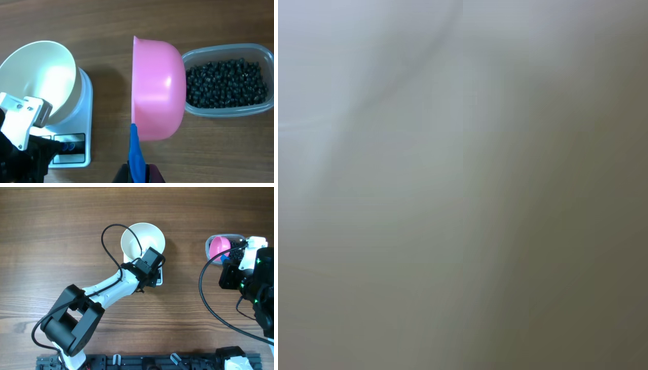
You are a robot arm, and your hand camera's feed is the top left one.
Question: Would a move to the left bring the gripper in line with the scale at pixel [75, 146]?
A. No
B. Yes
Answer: B

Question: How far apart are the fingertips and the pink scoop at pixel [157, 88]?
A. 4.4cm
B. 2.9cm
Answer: A

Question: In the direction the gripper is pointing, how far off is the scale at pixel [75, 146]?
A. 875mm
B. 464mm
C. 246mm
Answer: C

